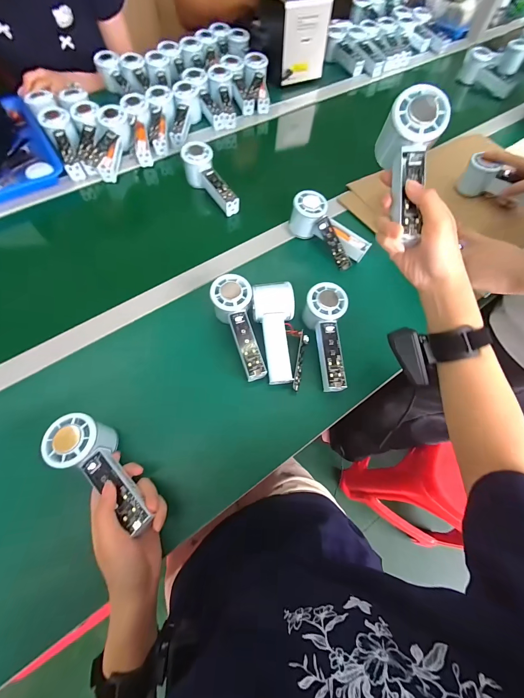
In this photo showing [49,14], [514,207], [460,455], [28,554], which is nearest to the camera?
[460,455]

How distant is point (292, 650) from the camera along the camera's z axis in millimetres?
219

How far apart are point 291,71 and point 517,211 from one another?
62.0cm

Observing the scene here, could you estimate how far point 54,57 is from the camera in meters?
0.690

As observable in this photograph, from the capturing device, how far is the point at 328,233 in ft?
1.558

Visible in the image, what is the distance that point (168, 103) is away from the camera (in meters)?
0.601

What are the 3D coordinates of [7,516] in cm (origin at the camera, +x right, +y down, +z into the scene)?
(-37.4, 24.6, 40.9)

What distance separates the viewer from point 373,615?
22.5 cm

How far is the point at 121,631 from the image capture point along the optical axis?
259 mm

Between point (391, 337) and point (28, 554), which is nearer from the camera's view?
point (391, 337)

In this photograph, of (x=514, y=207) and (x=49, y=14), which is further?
(x=49, y=14)

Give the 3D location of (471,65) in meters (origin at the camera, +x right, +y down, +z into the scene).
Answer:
(0.562, -0.762, 0.750)

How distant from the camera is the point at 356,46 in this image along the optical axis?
29.72 inches

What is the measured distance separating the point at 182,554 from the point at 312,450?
66.9 cm

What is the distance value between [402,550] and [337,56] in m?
1.492

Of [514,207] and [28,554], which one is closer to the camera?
[28,554]

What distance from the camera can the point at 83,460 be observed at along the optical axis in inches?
11.84

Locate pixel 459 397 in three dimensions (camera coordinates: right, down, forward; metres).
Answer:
(0.227, 0.056, 0.320)

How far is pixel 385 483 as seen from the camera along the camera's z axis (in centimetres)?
81.7

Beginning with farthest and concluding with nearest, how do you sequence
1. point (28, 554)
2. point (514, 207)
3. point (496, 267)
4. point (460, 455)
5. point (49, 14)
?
point (49, 14)
point (514, 207)
point (28, 554)
point (496, 267)
point (460, 455)

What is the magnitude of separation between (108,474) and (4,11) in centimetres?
102.4

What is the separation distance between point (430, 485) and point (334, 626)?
531 mm

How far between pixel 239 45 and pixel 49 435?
3.356 feet
